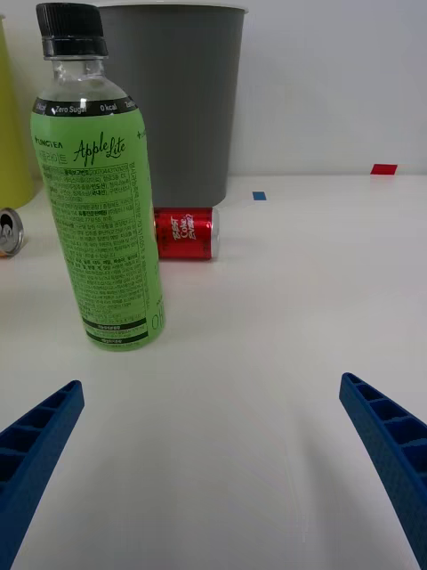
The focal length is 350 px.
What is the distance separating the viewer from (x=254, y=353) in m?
0.262

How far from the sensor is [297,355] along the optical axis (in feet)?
0.849

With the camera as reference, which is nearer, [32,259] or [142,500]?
[142,500]

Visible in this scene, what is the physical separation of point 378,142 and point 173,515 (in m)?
0.639

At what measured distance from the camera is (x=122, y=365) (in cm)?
25.2

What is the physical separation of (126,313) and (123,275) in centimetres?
3.1

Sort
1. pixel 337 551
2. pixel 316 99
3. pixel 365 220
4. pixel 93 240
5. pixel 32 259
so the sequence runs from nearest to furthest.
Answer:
pixel 337 551, pixel 93 240, pixel 32 259, pixel 365 220, pixel 316 99

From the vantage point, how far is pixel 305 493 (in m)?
0.178

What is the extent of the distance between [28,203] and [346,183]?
20.14 inches

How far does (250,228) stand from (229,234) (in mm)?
32

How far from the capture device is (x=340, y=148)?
603 millimetres

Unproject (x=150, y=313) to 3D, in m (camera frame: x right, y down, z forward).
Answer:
(-0.045, 0.020, 0.255)

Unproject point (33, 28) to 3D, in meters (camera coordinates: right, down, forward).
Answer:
(-0.255, -0.366, 0.493)

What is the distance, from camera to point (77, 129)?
17.3 centimetres

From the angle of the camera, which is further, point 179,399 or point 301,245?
point 301,245

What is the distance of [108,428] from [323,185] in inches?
20.17

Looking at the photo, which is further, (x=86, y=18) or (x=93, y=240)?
(x=93, y=240)

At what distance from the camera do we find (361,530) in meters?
0.164

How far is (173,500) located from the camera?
0.576 ft

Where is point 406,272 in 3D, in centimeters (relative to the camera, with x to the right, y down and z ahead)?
(19.8, -1.3, 35.4)

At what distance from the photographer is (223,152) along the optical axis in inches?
18.73

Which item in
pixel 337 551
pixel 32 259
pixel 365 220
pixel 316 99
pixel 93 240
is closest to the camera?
pixel 337 551

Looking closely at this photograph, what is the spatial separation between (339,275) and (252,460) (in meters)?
0.217
